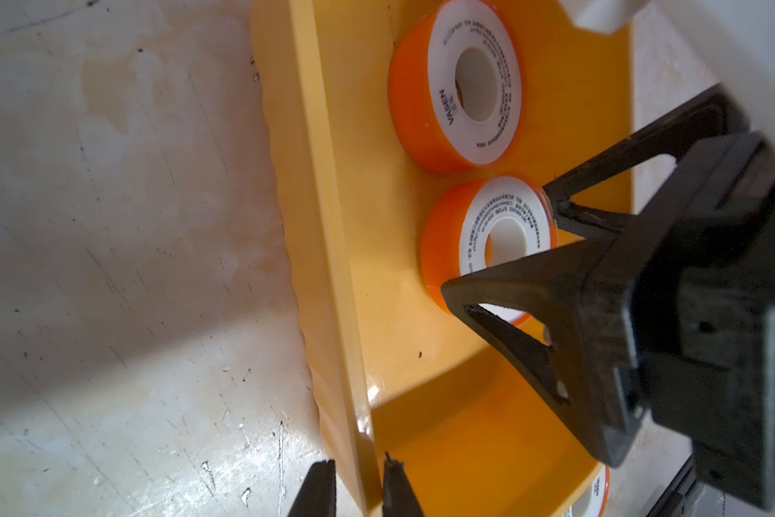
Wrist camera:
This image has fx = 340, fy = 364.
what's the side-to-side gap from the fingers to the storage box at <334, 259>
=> 0.4 cm to the left
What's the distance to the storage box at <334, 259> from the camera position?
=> roughly 8.2 cm
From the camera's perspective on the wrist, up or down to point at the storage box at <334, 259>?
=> up
